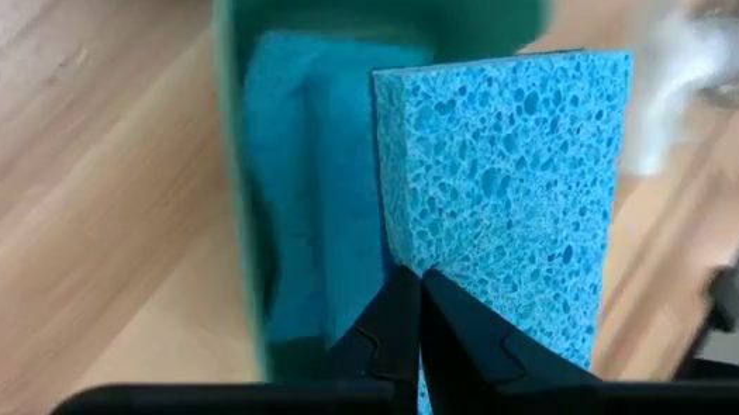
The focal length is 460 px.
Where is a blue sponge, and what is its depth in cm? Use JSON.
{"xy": [500, 127], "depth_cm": 10.1}
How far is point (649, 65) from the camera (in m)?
0.200
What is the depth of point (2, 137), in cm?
12.8
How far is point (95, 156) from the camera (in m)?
0.139
